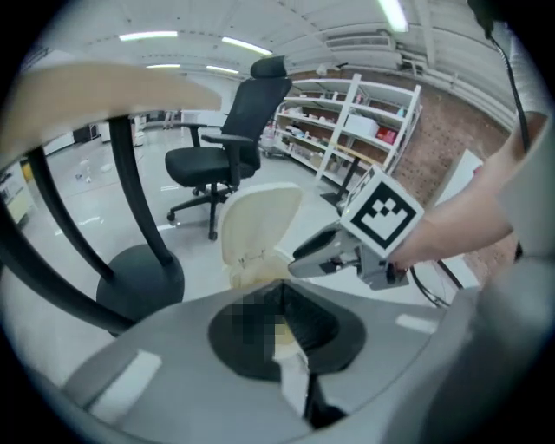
**is the spot at pixel (187, 132) further away than 800 cm from cam**
No.

**Figure out whether the spot at pixel (186, 253) or the black swivel chair @ (226, 131) is nearer the camera.**
The spot at pixel (186, 253).

**Of the spot at pixel (198, 232) and the spot at pixel (294, 150), which is a longer way from the camera?**
The spot at pixel (294, 150).

**am i right that the spot at pixel (263, 167) is further from camera than the spot at pixel (372, 256)**
Yes.

**distance from camera to the spot at pixel (347, 115)?**
163 cm.

**How far off is the spot at pixel (263, 167) from the black swivel chair @ (226, 131)?**
126 cm.

